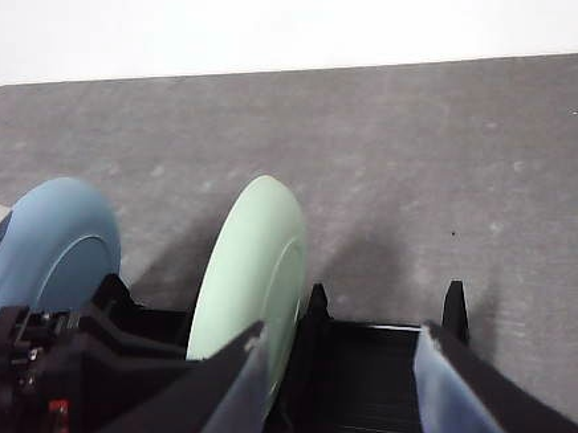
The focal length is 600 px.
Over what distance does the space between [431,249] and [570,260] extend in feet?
0.403

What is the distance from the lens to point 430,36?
0.745 metres

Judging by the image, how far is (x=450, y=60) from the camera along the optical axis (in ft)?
2.475

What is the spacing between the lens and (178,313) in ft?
1.848

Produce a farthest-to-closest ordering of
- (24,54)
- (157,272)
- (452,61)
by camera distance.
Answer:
(24,54), (452,61), (157,272)

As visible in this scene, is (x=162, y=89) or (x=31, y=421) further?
(x=162, y=89)

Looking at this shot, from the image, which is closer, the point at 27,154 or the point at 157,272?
the point at 157,272

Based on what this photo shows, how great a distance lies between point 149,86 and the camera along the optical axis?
0.905 m

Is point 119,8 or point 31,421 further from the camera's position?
point 119,8

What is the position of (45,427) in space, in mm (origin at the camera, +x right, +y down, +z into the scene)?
(-111, 97, 286)

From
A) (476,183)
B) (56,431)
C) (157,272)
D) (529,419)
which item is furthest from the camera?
(157,272)

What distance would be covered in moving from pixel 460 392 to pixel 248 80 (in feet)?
2.592

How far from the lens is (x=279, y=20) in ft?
2.612

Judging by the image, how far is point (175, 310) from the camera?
1.855 ft

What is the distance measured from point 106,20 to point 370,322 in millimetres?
622

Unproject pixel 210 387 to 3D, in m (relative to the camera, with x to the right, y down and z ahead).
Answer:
(-0.013, 0.028, 0.098)

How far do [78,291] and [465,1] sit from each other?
1.749 feet

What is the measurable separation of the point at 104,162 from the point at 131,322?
299 millimetres

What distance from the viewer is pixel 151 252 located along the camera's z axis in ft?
2.162

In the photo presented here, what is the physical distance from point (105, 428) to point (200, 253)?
1.828 ft

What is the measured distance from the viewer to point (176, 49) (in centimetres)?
88.1

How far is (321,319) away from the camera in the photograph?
0.492m

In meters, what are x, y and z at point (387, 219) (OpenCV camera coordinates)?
(0.100, 0.003, 0.597)
